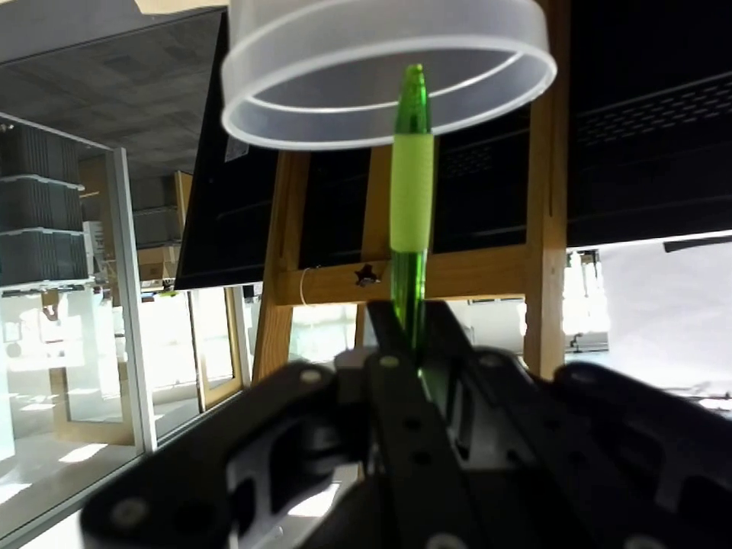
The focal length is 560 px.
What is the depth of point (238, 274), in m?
1.198
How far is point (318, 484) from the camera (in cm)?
12.3
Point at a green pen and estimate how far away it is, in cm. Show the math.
Position in the image: (412, 158)
Endpoints: (391, 207), (432, 207)
Size in the image = 432 - 391 = 41 px
Actual size ≈ 1.2 cm
Distance from the camera = focal length * actual size / size in the image = 560 * 1.2 / 41 = 16.4 cm
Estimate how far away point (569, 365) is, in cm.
12.3
